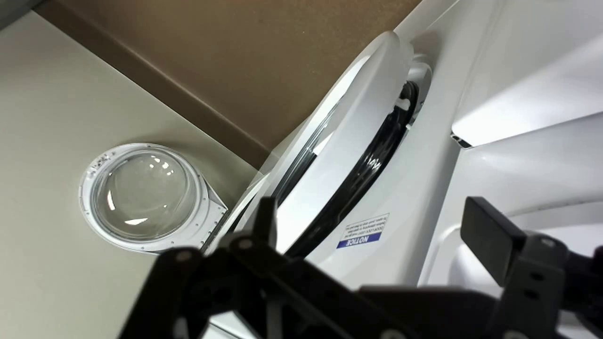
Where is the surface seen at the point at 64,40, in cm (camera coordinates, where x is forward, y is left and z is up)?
(162.8, 112.8, 61.1)

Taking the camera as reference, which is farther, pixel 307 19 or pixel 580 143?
pixel 307 19

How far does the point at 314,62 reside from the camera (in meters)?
1.26

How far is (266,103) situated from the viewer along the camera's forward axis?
159.4 cm

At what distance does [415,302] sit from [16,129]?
1.84m

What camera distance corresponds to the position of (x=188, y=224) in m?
1.54

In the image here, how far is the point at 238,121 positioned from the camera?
6.000 ft

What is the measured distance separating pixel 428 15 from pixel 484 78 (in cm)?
56.6

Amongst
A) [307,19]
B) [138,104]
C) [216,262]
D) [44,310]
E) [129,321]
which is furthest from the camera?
[138,104]

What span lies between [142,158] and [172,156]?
5.07 inches

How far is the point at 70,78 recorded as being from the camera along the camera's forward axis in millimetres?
1593

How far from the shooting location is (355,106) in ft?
1.27

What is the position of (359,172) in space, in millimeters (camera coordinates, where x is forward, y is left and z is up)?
(406, -65, -2)

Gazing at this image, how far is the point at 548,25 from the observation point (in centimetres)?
18.9

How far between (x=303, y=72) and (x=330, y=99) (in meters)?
0.57

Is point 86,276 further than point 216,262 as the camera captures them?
Yes

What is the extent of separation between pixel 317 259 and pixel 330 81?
39.45 inches

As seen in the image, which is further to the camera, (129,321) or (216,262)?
(216,262)

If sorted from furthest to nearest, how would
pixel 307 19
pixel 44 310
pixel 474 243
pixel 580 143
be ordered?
pixel 44 310 → pixel 307 19 → pixel 580 143 → pixel 474 243

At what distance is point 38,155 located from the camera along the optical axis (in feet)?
4.76

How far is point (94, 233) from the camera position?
145.3 cm

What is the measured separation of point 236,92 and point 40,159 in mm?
868

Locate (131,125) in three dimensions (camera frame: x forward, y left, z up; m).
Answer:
(1.653, 0.824, 0.218)
